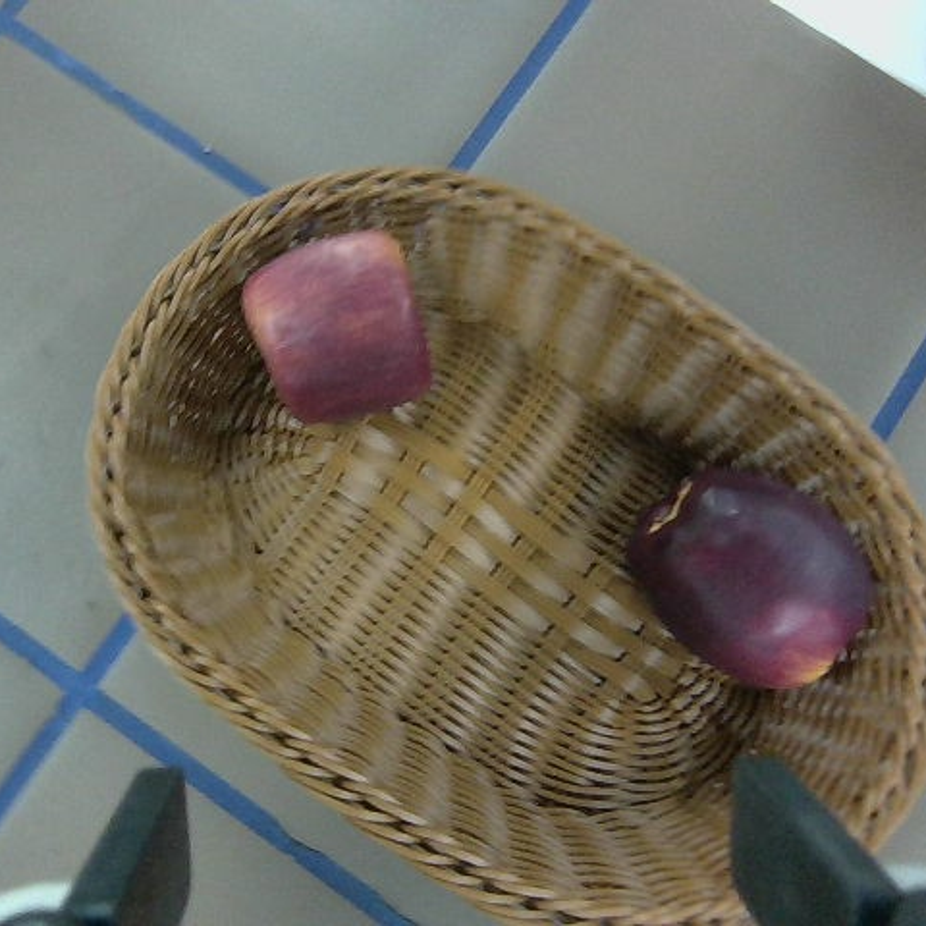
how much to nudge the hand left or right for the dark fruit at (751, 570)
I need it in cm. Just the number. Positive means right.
12.3
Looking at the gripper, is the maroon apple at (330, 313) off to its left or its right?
left
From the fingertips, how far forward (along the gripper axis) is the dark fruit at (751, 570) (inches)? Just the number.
6.9
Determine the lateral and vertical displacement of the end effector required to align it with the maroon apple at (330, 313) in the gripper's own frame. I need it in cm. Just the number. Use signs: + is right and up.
-3.4, 9.4
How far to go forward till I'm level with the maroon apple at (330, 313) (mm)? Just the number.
189
